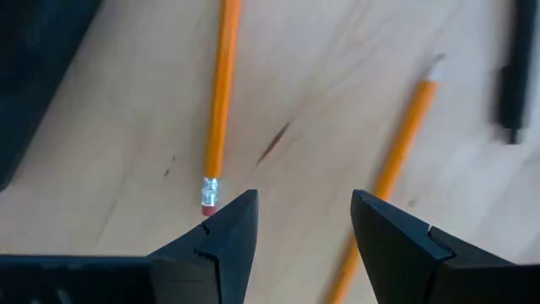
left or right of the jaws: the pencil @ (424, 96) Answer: right
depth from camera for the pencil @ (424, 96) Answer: ~0.134 m
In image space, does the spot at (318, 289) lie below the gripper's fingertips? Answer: yes
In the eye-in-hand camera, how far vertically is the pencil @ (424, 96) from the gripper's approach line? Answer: up by 0.036 m
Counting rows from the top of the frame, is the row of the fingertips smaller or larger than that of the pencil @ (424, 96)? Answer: larger
